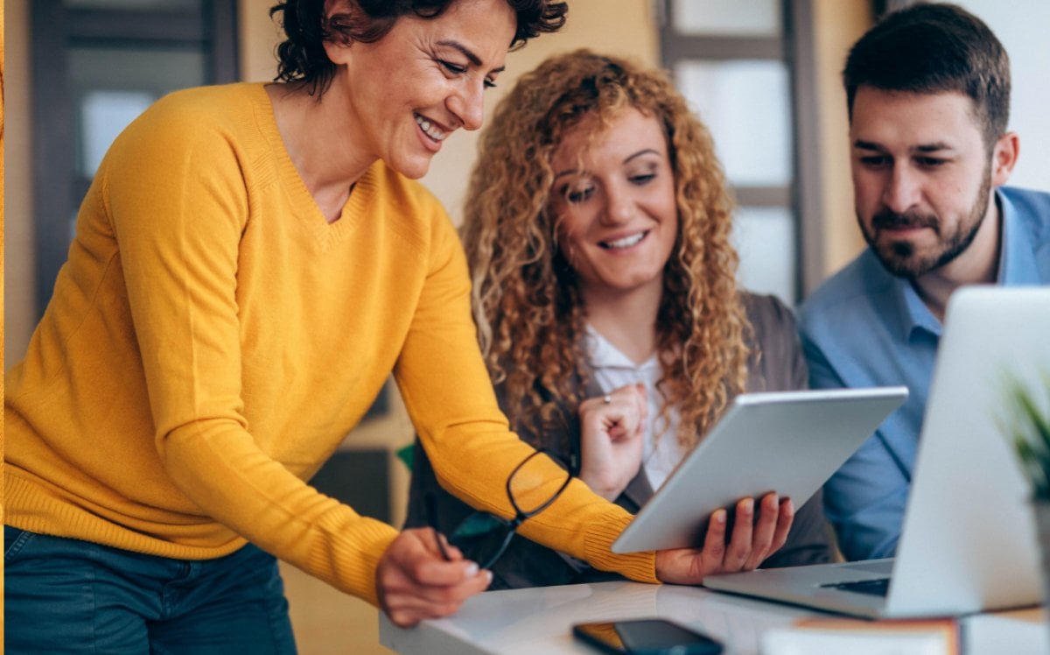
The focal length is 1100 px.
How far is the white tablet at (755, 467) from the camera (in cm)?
101.4
